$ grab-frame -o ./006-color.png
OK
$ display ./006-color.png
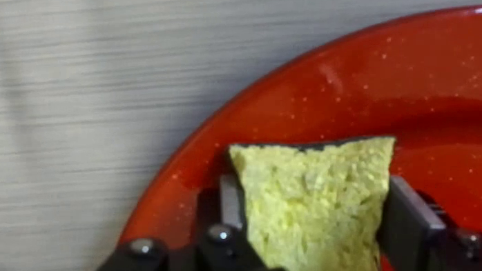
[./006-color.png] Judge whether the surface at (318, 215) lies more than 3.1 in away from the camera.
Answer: yes
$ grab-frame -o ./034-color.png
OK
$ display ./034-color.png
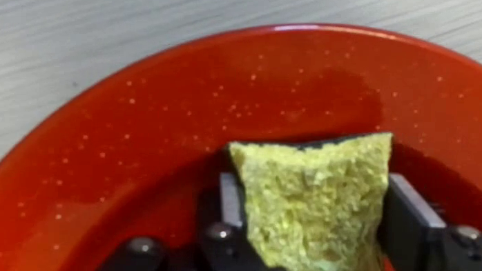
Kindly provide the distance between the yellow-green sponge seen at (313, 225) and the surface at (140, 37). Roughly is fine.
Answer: roughly 3 in
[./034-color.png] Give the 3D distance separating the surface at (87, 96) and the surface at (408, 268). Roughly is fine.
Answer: approx 4 in
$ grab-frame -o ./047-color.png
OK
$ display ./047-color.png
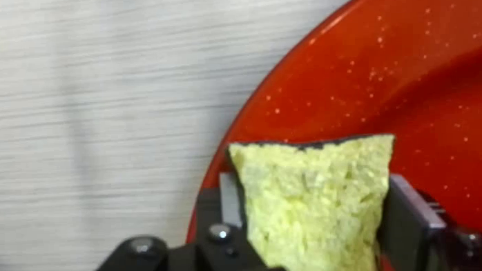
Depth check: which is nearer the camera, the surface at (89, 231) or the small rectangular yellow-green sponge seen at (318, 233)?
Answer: It looks like the small rectangular yellow-green sponge seen at (318, 233) is nearer.
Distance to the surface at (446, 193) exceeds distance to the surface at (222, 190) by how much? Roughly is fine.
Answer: Just about 1 in.
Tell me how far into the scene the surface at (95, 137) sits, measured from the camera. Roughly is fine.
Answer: About 8 in.
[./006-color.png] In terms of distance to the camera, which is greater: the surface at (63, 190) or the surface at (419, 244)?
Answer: The surface at (63, 190).
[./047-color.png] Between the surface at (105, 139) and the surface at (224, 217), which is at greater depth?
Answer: My answer is the surface at (105, 139).
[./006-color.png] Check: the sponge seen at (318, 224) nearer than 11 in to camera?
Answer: yes
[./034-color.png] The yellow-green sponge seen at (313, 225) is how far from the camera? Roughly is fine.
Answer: It's about 6 in away.
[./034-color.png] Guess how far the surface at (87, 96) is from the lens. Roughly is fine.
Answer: That's 6 in.
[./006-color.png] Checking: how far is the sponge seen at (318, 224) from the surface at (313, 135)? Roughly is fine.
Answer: Straight line: 1 in.
